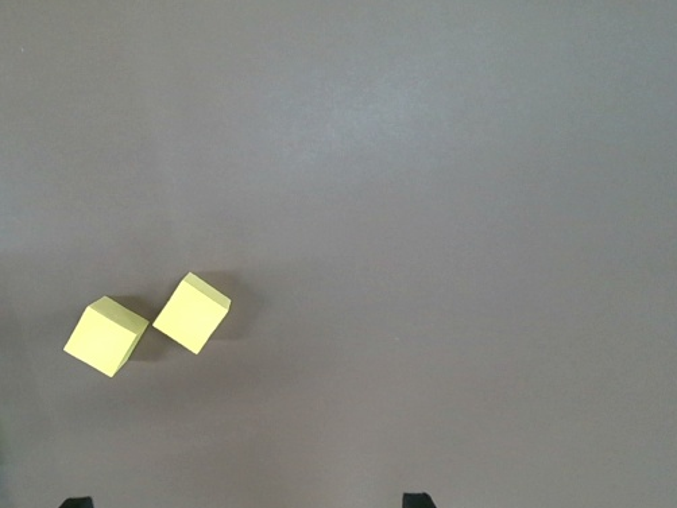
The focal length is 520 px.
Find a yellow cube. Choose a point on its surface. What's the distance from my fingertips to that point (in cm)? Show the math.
Where the fingertips would meet: at (249, 504), depth: about 16.4 cm
Yellow cube: at (108, 332), depth: about 57.9 cm
Ahead = object depth - fingertip depth = 57.9 - 16.4 = 41.5 cm
Right of the fingertips: about -18.4 cm
Down from the fingertips: about -4.0 cm
Total distance = sqrt(ahead^2 + right^2 + down^2) = sqrt(41.5^2 + (-18.4)^2 + (-4.0)^2) = 45.6 cm
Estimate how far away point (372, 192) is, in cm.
60.4
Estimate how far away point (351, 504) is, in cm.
70.0
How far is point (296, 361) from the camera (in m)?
0.652
